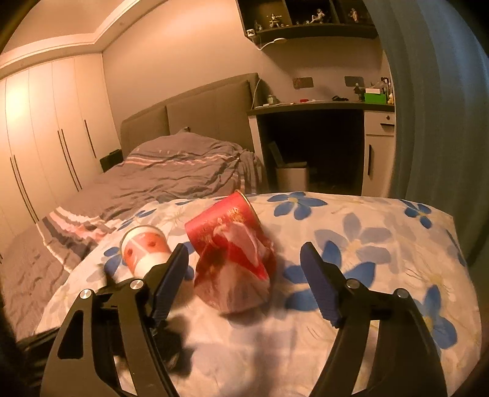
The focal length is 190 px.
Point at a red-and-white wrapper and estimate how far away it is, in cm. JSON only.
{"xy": [238, 274], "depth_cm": 14.1}
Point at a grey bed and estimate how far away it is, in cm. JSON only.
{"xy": [168, 170], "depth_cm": 122.3}
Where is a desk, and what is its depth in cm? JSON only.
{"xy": [321, 107], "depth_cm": 95.6}
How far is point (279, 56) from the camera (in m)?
1.259
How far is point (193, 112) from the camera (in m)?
1.538
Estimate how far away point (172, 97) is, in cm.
168.1
